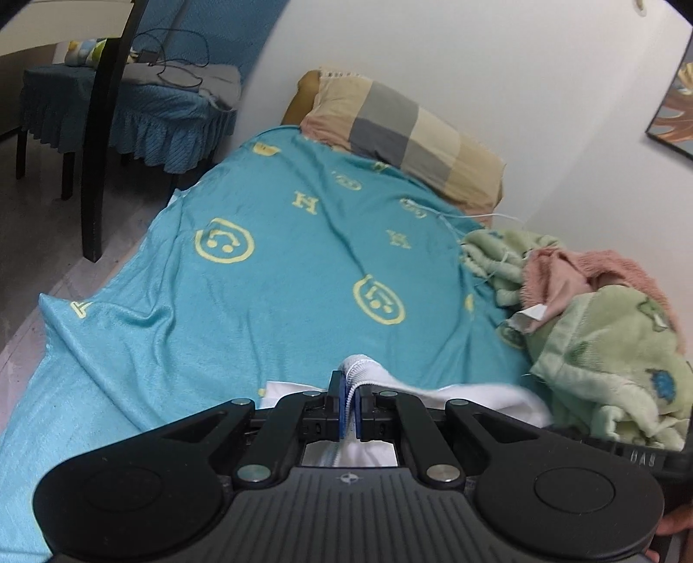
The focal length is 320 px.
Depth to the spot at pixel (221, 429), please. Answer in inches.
3 in

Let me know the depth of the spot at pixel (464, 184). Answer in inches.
37 in

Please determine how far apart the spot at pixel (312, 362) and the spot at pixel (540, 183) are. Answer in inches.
54 in

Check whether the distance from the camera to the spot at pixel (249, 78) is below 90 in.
Yes

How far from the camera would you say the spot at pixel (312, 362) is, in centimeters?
28 cm

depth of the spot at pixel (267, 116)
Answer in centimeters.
103 cm

